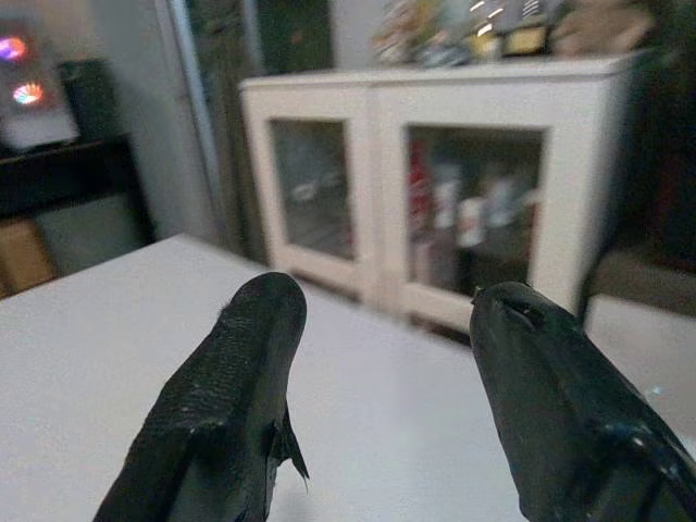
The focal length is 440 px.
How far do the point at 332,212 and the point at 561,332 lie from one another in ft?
2.870

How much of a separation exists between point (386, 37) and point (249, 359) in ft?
3.480

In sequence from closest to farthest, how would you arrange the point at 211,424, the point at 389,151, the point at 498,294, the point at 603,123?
1. the point at 211,424
2. the point at 498,294
3. the point at 603,123
4. the point at 389,151

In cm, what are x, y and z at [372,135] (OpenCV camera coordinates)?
(3.6, -21.8, 77.1)

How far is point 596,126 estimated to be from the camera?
21.57 inches

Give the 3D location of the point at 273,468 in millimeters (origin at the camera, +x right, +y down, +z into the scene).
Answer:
(-14, 36, 77)

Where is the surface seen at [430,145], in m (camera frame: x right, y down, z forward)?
(0.134, -0.198, 0.758)

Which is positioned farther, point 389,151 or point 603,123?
point 389,151

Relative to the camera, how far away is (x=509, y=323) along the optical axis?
8.2 centimetres

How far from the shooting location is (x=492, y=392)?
0.090 meters

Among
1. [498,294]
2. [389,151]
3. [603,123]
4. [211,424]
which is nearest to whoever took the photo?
[211,424]

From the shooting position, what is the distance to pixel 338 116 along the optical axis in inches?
31.23

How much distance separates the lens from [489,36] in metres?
0.837

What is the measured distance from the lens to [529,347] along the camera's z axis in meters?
0.075

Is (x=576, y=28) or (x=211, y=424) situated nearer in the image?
(x=211, y=424)

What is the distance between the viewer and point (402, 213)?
0.802 m

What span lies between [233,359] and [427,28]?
1.007 metres

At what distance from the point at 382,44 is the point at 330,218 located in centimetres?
41.6

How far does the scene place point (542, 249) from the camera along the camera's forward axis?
657 mm

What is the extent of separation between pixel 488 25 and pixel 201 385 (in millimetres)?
948

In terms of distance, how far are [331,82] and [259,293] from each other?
0.759 metres

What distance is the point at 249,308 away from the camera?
0.261 feet

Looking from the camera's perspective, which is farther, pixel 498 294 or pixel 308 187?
pixel 308 187
